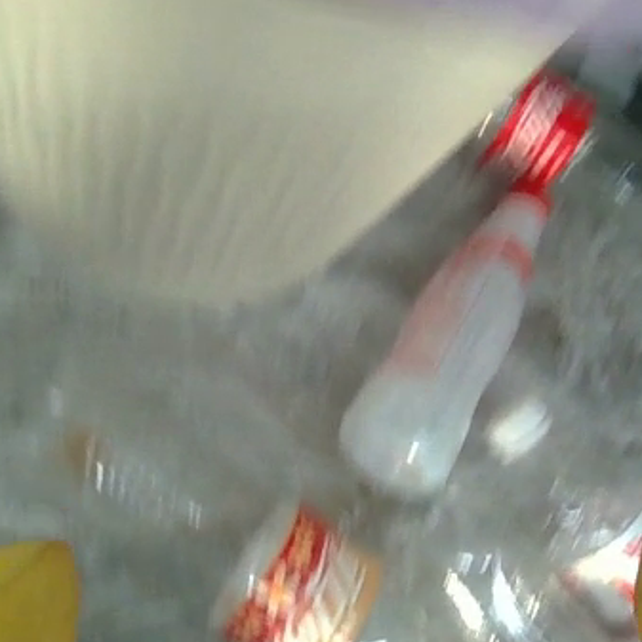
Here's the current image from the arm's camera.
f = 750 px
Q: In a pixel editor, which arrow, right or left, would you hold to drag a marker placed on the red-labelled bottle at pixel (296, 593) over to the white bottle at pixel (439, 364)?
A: right
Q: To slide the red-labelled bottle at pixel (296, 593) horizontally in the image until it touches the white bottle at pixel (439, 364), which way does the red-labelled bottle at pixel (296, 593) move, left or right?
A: right
